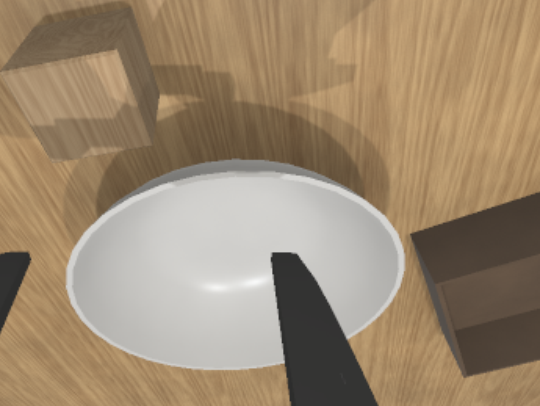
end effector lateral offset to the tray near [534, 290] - Right by 258 millimeters
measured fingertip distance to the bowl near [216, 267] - 150 millimeters
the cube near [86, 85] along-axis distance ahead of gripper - 43 millimeters
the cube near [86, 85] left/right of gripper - Left
